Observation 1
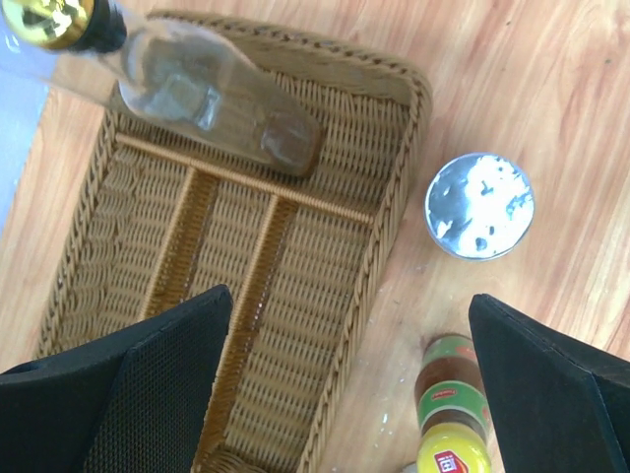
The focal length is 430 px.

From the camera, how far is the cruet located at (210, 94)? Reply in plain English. It's roughly 22.4 cm from the lens.
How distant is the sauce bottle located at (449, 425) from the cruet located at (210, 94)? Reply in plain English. Close to 20.1 cm.
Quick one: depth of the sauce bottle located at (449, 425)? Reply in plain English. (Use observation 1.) Depth: 19.2 cm.
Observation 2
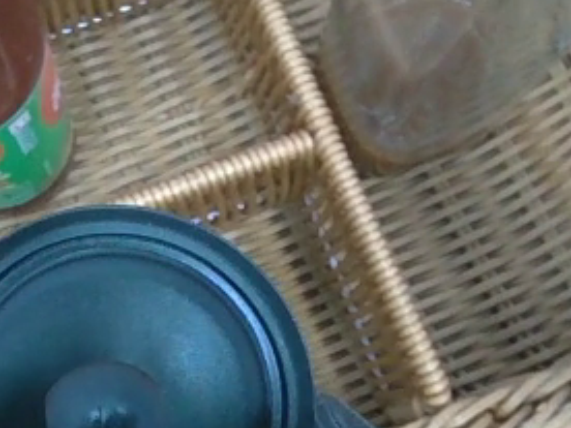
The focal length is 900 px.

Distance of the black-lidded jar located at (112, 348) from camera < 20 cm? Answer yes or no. yes
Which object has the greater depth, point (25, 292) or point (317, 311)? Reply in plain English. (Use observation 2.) It would be point (317, 311).
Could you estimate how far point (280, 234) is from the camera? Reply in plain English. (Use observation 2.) Its depth is about 32.4 cm.
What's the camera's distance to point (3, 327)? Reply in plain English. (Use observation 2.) Looks like 12.3 cm.
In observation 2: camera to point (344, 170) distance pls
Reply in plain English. 27.0 cm, roughly.
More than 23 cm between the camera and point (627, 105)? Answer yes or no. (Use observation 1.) yes
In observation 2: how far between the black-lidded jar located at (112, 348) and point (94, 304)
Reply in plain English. They're about 0.7 cm apart.
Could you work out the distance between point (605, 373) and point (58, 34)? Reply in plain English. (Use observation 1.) About 19.2 cm apart.
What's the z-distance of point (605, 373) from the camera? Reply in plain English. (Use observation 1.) It's about 7.3 cm away.
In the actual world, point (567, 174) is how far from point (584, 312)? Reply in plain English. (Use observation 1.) Best guess: 11.4 cm.
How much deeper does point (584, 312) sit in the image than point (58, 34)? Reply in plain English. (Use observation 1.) Around 17.4 cm, I think.
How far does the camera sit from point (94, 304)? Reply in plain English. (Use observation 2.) Roughly 12.5 cm from the viewpoint.
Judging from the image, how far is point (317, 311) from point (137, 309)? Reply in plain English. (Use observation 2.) Estimated: 19.3 cm.
